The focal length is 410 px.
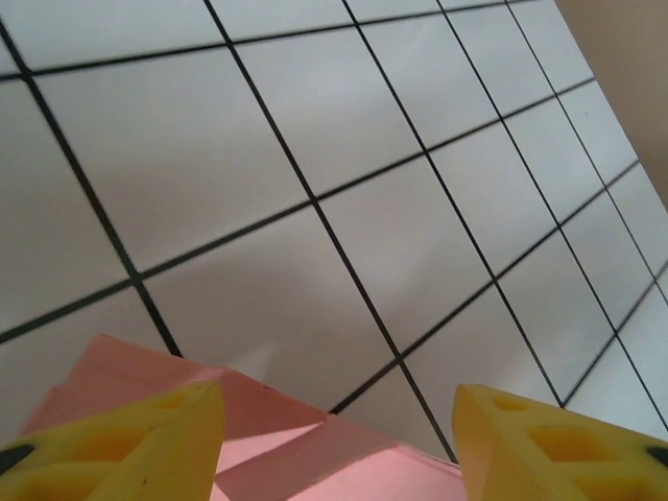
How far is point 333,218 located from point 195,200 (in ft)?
0.247

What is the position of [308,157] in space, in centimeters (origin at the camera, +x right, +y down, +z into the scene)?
(-1.3, -5.5, 23.6)

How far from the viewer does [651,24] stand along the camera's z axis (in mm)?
438

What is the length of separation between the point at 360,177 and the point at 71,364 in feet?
0.570

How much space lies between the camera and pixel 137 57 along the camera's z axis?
202 millimetres

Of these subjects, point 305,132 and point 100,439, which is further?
point 305,132

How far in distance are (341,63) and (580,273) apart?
0.826ft

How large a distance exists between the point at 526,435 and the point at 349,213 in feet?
0.594

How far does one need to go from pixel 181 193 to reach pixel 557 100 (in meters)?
0.365

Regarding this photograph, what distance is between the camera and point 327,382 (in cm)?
20.6

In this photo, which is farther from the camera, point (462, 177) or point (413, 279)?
point (462, 177)

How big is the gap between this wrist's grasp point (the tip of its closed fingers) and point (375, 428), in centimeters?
13.3

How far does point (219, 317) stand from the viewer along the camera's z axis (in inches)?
7.47

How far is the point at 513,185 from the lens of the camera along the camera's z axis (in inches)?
12.67

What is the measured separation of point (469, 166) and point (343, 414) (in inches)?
7.76

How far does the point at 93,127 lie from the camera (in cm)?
18.4

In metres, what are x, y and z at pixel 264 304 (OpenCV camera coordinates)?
(-0.033, 0.025, 0.202)

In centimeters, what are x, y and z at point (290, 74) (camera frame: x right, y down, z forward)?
(-2.5, -10.6, 24.4)

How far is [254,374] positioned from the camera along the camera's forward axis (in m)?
0.191

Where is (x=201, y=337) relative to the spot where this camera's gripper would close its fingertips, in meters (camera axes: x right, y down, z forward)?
(-0.059, 0.004, 0.090)

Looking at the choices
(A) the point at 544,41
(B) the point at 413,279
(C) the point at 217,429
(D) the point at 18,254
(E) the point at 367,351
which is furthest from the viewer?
(A) the point at 544,41

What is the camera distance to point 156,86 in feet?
0.665

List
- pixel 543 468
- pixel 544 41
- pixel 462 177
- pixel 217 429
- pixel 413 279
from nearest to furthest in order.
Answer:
1. pixel 543 468
2. pixel 217 429
3. pixel 413 279
4. pixel 462 177
5. pixel 544 41

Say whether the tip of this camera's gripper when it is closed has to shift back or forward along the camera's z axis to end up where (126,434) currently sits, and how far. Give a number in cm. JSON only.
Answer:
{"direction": "back", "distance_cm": 2.2}

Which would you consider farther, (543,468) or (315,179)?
(315,179)

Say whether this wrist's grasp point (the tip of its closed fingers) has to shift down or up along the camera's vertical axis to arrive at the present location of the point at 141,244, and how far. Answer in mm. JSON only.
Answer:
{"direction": "up", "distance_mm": 38}

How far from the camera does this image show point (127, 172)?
0.611ft
